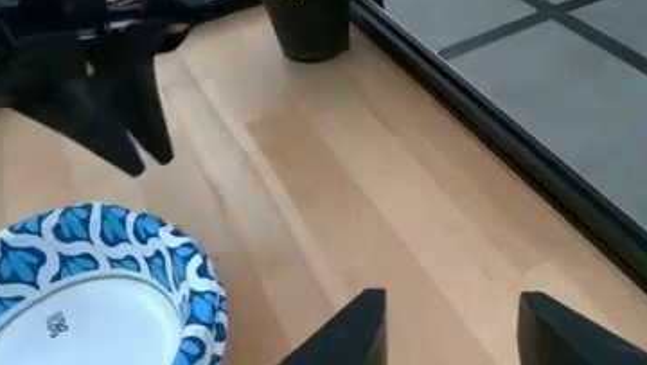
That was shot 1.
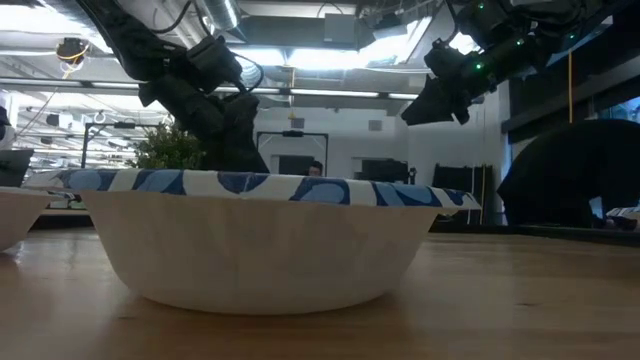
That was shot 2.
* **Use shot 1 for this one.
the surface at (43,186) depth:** 19.0 inches.
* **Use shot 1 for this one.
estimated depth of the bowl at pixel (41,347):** 13.6 inches.
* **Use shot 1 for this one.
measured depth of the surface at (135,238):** 14.1 inches.
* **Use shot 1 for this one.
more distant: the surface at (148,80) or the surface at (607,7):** The surface at (607,7).
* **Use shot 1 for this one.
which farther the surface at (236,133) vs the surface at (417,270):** The surface at (236,133).
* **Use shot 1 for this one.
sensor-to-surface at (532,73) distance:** 78.3 inches.
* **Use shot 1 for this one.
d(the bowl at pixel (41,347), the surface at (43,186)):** 6.8 inches.
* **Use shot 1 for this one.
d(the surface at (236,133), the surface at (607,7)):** 86.7 inches.
